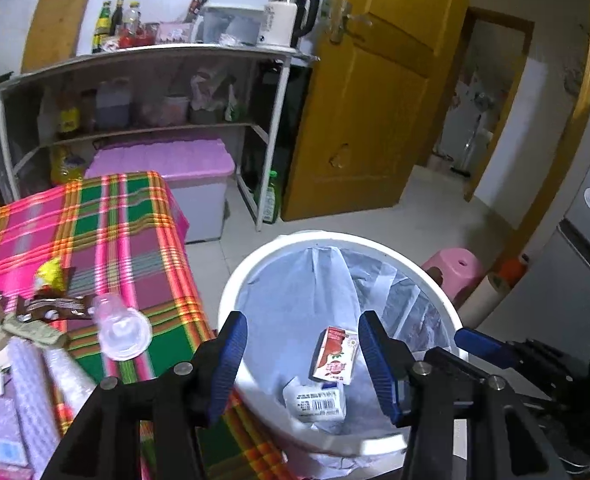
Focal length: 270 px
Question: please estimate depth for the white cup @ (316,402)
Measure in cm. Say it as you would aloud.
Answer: twenty-two centimetres

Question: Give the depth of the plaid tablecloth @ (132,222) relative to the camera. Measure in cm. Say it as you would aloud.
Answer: twenty-seven centimetres

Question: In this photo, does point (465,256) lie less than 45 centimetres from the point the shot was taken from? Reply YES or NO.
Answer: NO

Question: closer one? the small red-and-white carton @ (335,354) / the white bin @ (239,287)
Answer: the white bin

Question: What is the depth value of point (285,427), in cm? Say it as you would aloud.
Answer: fourteen centimetres

